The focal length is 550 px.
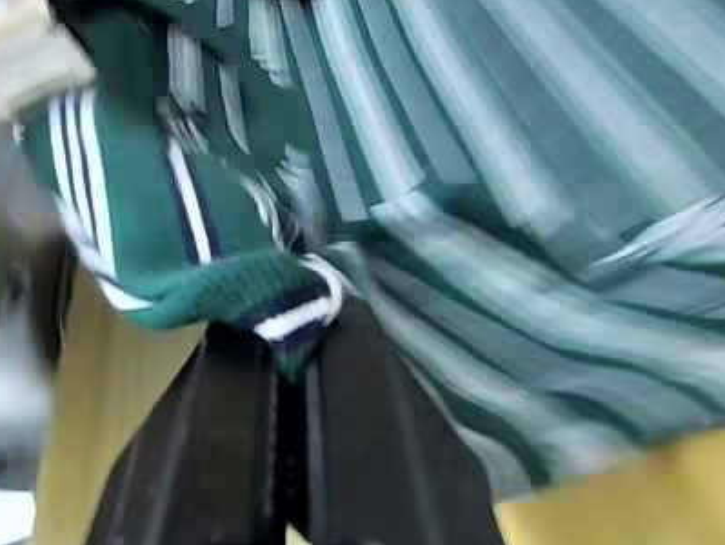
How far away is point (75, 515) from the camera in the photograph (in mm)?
177

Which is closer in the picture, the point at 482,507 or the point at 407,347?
the point at 482,507

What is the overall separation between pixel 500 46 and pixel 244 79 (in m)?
0.115

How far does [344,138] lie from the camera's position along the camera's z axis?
23.6 centimetres

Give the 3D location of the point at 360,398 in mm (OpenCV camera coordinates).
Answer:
(0, 15, 67)

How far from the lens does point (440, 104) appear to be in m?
0.236

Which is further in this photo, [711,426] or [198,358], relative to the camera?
[711,426]

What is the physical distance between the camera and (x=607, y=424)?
14.2 cm

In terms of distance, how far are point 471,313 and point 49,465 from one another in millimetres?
156

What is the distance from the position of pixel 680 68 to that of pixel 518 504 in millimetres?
166

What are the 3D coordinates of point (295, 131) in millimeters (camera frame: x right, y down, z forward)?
(-30, -63, 242)

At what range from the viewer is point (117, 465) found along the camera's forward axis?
0.210ft

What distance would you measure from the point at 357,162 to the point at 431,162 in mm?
30

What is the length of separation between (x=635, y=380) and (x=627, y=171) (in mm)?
78

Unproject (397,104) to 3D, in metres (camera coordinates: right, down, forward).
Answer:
(0.015, -0.074, 0.242)

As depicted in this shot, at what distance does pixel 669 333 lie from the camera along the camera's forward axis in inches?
6.14

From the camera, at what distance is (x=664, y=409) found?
0.480 feet

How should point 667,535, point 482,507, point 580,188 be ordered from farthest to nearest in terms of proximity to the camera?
1. point 580,188
2. point 667,535
3. point 482,507

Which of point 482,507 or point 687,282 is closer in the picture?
point 482,507

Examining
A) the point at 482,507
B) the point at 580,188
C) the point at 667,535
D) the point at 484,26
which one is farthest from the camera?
the point at 484,26

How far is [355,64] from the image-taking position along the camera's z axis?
0.264m

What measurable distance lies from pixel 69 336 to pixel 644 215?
0.712 ft

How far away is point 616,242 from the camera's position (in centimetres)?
17.9
